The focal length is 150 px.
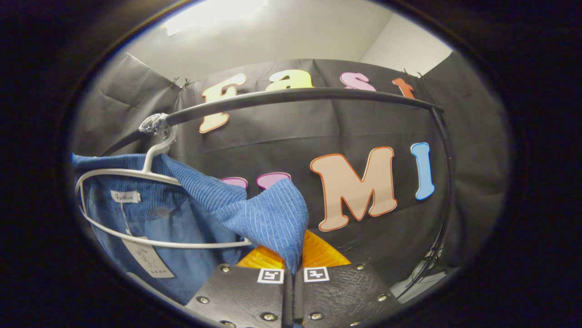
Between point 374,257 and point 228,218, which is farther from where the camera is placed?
point 374,257

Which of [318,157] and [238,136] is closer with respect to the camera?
[318,157]

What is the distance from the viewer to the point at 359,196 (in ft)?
1.585

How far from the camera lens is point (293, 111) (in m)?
0.561

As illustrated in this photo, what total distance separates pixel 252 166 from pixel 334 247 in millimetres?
474

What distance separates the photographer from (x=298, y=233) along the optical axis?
0.100 meters

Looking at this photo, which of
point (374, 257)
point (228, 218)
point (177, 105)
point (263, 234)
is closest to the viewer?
point (263, 234)

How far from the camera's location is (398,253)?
0.434 metres

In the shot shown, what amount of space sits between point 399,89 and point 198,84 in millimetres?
1290

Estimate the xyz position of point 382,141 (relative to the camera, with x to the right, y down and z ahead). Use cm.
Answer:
(38.2, -12.6, 52.0)

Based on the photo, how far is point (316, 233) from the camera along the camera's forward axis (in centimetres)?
48.0

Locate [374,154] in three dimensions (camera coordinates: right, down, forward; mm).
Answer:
(324, -60, 505)

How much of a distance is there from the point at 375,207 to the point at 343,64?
3.134 feet

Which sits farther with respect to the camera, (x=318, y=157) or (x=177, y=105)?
(x=177, y=105)

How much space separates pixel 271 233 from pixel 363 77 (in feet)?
3.196

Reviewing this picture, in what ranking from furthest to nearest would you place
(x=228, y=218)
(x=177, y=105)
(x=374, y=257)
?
(x=177, y=105), (x=374, y=257), (x=228, y=218)

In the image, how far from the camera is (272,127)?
0.544 meters

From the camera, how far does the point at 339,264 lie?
0.074 meters

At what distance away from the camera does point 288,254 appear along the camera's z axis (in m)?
0.086

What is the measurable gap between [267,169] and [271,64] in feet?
2.366

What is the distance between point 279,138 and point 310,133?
0.116 metres

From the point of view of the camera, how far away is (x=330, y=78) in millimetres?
629

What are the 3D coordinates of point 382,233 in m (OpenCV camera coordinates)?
(0.381, 0.314, 0.466)
